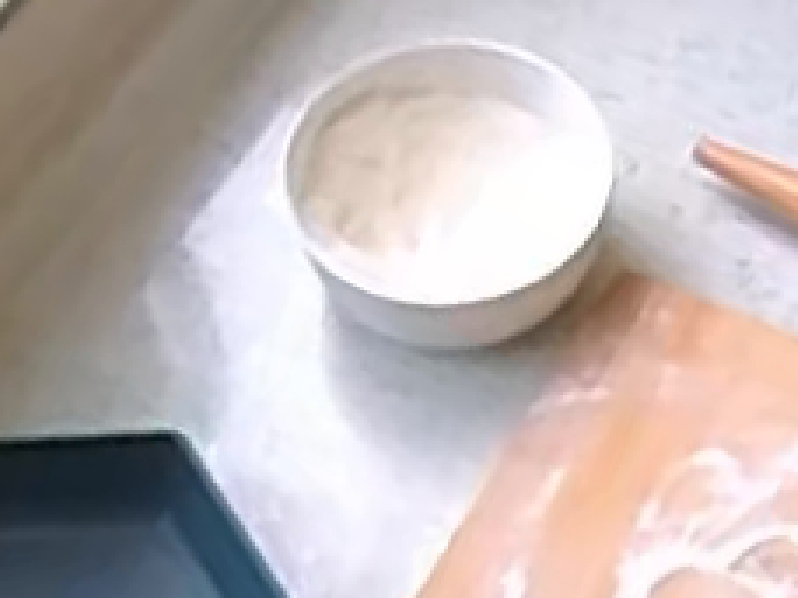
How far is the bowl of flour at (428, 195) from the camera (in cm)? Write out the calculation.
Edge pixels: (283, 182), (614, 182)
True span ≈ 11.4 cm
Span in pixels = 614 - 283 = 331 px
Focal length ≈ 2030 px
Distance from the camera = focal length × true span / span in pixels = 2030 × 11.4 / 331 = 69.9 cm
